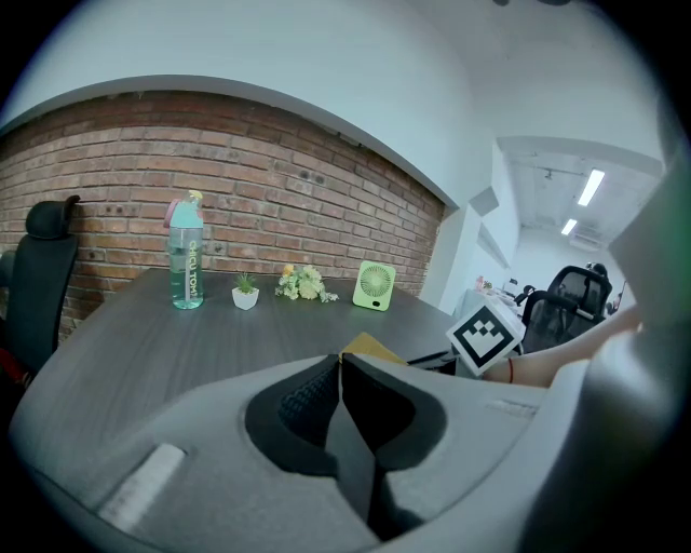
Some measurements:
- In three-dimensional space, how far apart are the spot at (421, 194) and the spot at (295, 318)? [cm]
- 110.8 cm.
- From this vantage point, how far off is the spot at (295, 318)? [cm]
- 41.4 cm.
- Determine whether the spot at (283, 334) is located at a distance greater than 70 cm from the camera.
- No.
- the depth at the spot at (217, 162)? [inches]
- 17.1 in.
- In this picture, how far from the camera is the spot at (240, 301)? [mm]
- 378 mm.
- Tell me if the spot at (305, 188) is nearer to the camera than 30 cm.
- No.
